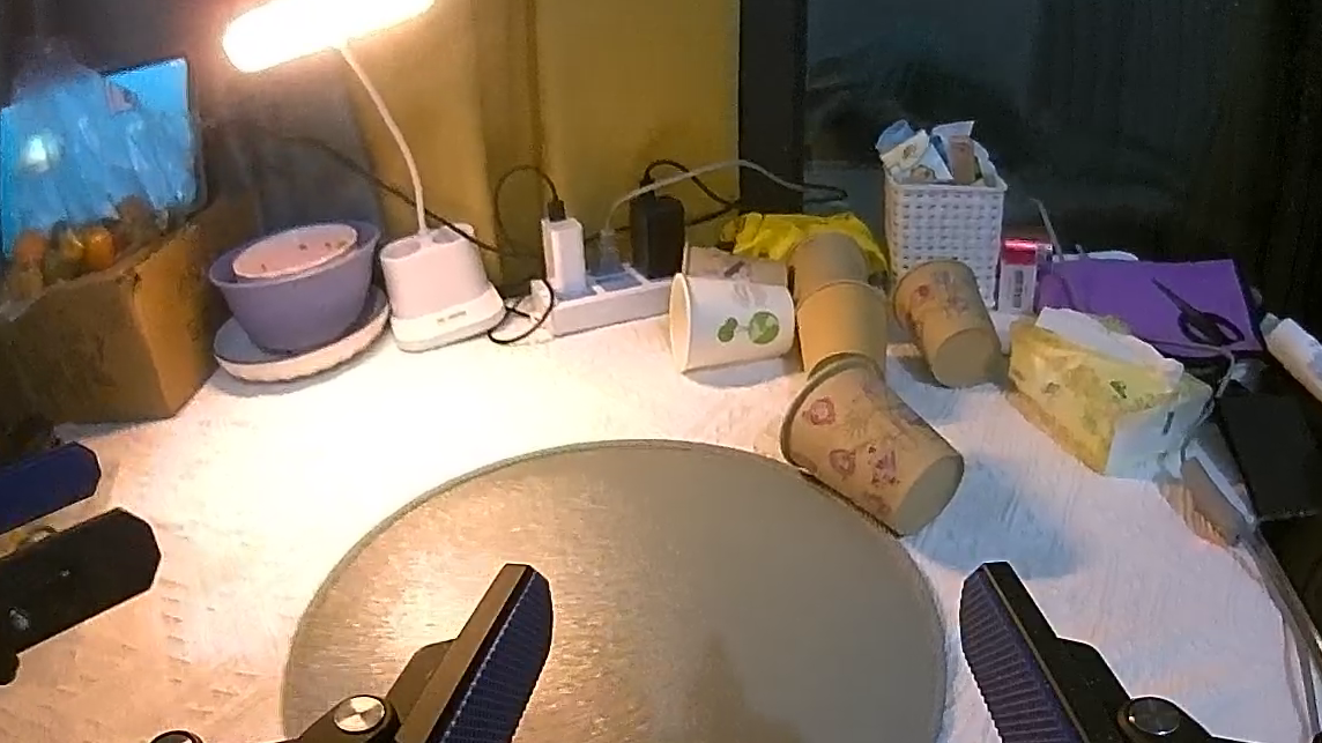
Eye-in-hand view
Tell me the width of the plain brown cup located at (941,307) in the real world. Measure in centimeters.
about 5.6 cm
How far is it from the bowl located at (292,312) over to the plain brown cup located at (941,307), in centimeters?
about 51.4 cm
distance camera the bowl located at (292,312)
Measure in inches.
about 19.5 in
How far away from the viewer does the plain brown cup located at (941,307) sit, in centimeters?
about 49.2 cm
